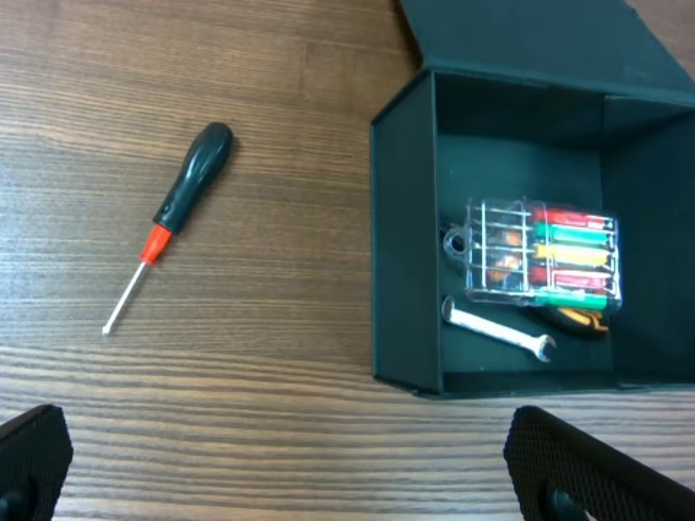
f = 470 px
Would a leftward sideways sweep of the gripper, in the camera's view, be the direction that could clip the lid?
No.

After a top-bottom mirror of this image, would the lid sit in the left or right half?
Right.

